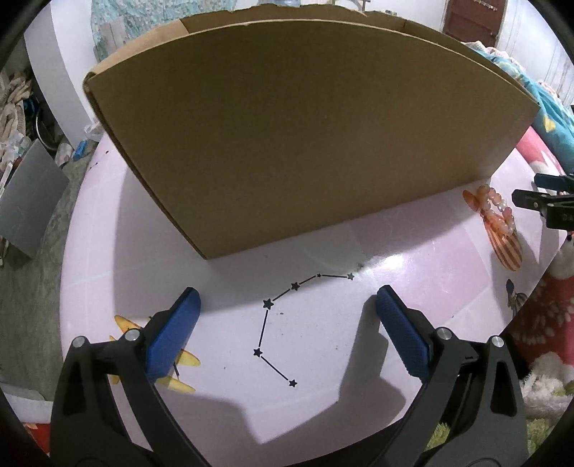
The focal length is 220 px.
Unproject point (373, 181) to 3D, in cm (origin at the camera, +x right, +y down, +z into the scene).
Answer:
(4.2, -2.3, 10.3)

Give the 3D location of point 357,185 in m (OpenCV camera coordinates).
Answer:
(0.033, -0.021, 0.102)

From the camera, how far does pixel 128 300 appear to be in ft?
0.359

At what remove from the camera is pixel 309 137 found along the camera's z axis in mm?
67

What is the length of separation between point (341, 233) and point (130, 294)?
5.65 inches

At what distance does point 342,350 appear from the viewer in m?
0.101

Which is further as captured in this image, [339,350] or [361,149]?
[339,350]

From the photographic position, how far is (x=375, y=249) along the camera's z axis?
0.425 feet

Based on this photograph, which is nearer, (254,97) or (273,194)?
(254,97)

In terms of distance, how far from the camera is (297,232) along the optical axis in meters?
0.129

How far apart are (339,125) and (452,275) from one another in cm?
12.9

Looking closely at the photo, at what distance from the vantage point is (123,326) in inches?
3.96

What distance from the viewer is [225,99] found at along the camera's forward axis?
0.154ft

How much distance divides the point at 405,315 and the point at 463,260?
0.092 meters

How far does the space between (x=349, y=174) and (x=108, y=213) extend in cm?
18.7

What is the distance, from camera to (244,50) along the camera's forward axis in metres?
0.037

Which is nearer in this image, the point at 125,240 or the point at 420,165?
the point at 420,165
